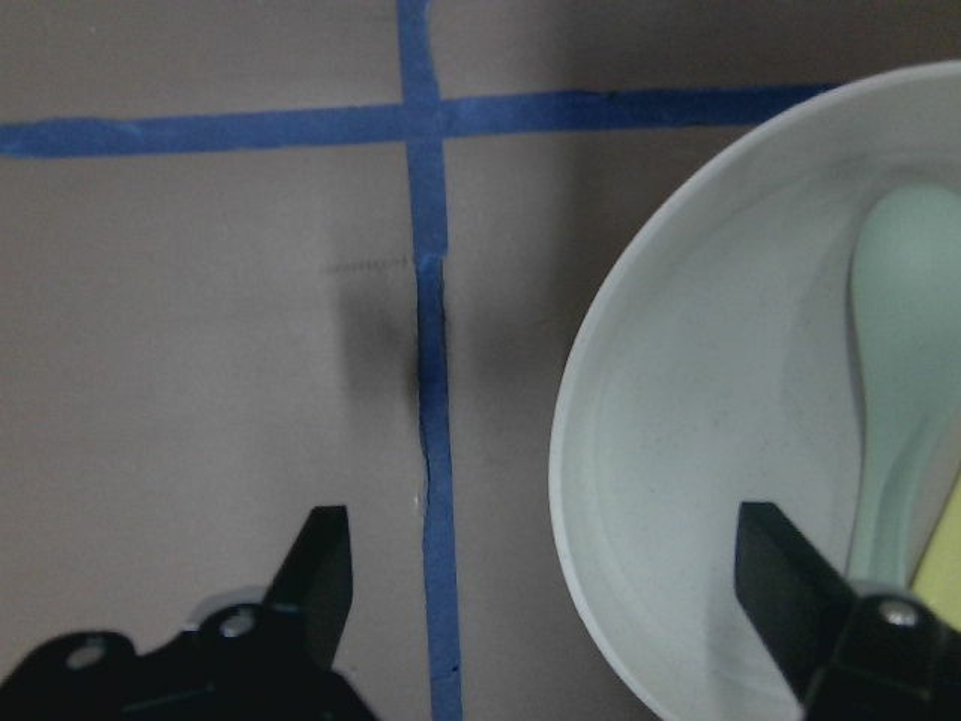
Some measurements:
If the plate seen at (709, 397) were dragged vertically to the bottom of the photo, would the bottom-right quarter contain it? yes
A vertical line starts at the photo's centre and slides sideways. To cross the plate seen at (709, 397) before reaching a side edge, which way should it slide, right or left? right
